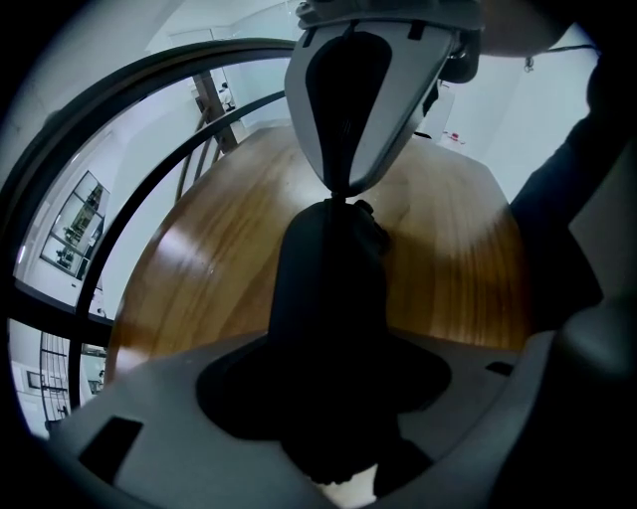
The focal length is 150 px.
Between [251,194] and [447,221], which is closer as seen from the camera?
[447,221]

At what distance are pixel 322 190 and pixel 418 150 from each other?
22.6cm

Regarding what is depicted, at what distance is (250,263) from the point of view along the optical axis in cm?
13.9

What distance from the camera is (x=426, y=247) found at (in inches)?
5.18

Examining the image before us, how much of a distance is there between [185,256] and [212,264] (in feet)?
0.178

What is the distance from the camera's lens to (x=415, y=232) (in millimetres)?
141

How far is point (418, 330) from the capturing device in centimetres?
9.9

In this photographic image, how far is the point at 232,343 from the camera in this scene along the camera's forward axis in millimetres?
86

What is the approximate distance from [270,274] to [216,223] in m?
0.116

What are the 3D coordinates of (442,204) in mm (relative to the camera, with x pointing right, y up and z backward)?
(156, 65, -157)

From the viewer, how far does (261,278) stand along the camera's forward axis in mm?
131

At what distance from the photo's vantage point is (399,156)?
0.701 ft

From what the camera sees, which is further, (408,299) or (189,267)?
(189,267)

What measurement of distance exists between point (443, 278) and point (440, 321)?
3.9 cm

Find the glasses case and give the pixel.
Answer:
[328,288]

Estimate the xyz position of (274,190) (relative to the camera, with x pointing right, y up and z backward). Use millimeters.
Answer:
(-63, 88, -190)

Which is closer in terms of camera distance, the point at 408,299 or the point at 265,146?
the point at 408,299

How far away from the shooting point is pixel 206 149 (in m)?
1.276
